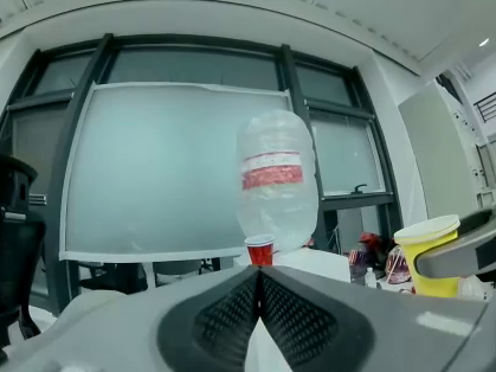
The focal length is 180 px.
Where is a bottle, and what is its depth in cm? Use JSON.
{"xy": [277, 155], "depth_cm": 52.2}
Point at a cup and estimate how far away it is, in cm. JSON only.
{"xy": [258, 245], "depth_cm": 39.5}
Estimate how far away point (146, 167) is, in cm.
102.9
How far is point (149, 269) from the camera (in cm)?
150.9
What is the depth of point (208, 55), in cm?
147.4
